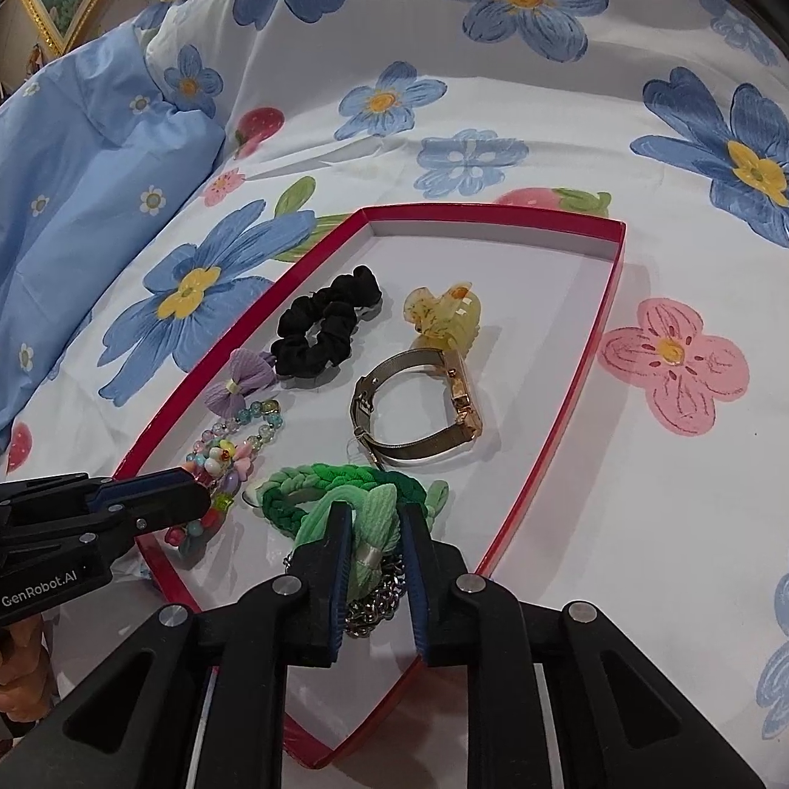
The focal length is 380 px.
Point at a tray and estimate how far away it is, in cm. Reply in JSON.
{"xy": [541, 269], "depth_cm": 19.6}
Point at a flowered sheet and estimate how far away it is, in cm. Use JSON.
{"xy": [143, 155], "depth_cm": 41.7}
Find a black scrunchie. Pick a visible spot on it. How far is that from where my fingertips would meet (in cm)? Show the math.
Where the fingertips would meet: pixel (372, 519), depth ≈ 12.9 cm
Black scrunchie: pixel (332, 305), depth ≈ 21.7 cm
Ahead = object depth − fingertip depth = 21.7 − 12.9 = 8.8 cm
Right of the fingertips ≈ -2.3 cm
Down from the fingertips ≈ -10.3 cm
Distance = √(ahead² + right² + down²) = √(8.8² + (-2.3)² + (-10.3)²) = 13.7 cm
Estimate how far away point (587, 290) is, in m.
0.174
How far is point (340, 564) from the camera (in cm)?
8.7
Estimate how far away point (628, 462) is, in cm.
12.1
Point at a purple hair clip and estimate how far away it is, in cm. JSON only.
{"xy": [251, 371], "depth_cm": 20.5}
